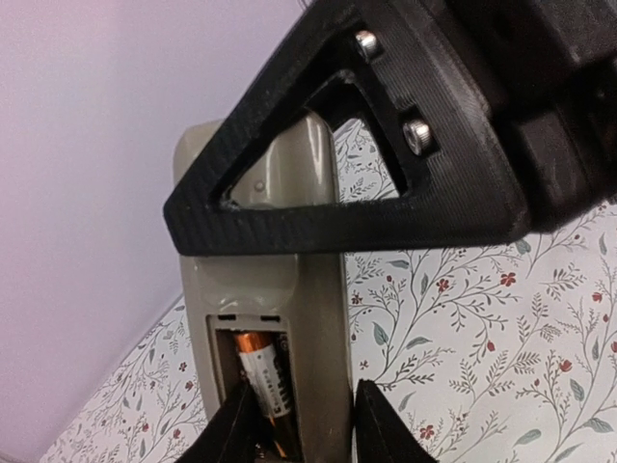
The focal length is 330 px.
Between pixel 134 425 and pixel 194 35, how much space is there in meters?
0.66

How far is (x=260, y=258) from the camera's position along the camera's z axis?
82 mm

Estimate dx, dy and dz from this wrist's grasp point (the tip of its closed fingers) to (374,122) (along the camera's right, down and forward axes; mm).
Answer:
(20, -84, 2)

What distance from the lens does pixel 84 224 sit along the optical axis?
462 millimetres

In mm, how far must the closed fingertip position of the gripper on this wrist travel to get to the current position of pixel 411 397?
239

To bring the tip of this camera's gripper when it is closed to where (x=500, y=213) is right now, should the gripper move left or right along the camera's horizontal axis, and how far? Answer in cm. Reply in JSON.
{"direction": "right", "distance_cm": 3.3}

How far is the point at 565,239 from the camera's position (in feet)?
0.97

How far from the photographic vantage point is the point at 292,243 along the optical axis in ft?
0.23

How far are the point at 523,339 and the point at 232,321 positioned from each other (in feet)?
0.98

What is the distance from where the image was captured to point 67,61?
0.38m

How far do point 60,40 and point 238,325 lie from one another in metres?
0.56

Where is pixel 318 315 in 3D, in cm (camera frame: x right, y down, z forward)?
(0.3, 2.2, 8.1)

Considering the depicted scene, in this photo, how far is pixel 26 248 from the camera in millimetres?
405

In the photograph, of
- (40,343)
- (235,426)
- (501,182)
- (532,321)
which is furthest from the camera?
(40,343)

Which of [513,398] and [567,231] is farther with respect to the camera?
[567,231]

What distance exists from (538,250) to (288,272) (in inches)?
13.82

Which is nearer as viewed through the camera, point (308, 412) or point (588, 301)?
point (308, 412)

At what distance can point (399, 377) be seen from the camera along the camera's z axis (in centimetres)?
29.8

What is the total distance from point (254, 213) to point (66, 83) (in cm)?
52.9

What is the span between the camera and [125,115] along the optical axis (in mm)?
462

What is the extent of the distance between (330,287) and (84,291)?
0.57 meters

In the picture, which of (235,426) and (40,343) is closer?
(235,426)

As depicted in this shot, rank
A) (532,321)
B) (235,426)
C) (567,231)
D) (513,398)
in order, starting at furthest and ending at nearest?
(567,231)
(532,321)
(513,398)
(235,426)

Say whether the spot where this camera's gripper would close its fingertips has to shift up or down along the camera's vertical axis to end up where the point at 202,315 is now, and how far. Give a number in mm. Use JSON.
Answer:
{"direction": "up", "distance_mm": 28}

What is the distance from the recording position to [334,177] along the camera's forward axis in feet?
0.28

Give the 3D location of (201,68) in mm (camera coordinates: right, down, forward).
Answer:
(-185, -280, 516)

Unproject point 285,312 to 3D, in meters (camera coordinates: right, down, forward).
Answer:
(-0.005, 0.021, 0.079)
